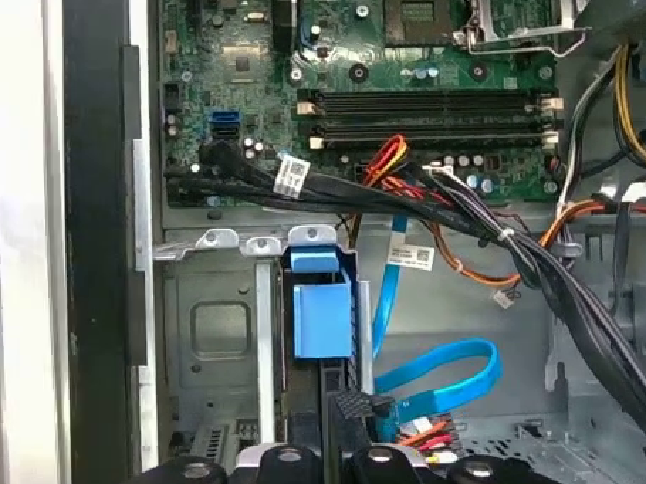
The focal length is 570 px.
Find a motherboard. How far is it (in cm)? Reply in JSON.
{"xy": [341, 10], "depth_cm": 34.7}
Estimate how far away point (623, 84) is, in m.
0.331
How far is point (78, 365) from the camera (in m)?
0.181
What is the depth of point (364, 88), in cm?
34.6
